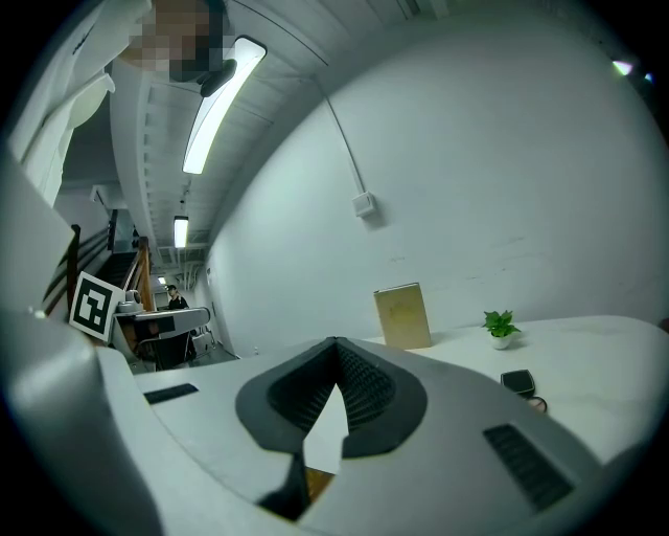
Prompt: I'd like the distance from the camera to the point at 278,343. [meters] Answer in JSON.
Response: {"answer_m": 1.349}

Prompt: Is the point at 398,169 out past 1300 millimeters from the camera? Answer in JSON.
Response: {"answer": false}

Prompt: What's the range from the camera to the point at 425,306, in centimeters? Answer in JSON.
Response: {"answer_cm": 59.0}

